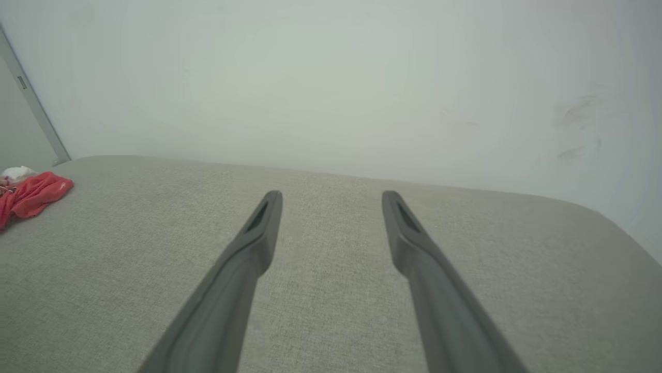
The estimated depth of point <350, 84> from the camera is 0.540 m.
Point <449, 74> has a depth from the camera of 0.494 m.
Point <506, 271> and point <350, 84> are 0.436 m apart.
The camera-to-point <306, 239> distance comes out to 0.313 m.
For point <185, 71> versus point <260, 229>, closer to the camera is point <260, 229>.
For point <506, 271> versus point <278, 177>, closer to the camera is point <506, 271>.
